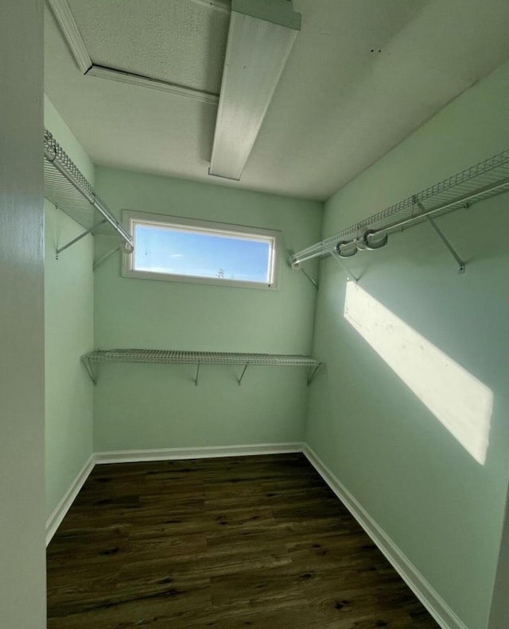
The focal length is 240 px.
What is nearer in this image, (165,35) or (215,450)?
(165,35)

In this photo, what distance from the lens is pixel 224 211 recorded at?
2.23 m

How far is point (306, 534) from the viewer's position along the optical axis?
5.19ft

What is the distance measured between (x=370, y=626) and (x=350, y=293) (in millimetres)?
1831

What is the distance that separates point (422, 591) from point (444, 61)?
249cm

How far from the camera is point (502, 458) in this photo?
0.99 m

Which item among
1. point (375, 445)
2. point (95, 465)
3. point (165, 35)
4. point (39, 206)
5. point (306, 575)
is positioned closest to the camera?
point (39, 206)

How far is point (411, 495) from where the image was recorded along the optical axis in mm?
1344

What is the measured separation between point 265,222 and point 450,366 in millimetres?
1807

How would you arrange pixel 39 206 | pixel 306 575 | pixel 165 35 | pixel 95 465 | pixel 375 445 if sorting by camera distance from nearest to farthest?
pixel 39 206
pixel 165 35
pixel 306 575
pixel 375 445
pixel 95 465

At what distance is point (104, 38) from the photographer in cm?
101

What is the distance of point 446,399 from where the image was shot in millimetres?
1204

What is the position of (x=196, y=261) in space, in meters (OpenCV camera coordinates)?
(-0.53, -0.49, 2.25)

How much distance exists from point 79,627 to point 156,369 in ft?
4.69

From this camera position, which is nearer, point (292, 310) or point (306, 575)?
point (306, 575)

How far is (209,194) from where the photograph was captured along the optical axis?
7.19ft

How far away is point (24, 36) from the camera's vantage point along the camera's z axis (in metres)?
0.49

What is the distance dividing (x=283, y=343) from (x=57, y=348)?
1765mm

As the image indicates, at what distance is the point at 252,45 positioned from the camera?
938 mm

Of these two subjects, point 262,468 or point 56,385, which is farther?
point 262,468

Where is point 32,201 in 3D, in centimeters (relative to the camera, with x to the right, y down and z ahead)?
(-49, -25, 54)

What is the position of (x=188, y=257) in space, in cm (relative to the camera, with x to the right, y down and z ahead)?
(-60, -52, 223)

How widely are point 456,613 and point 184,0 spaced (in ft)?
8.97
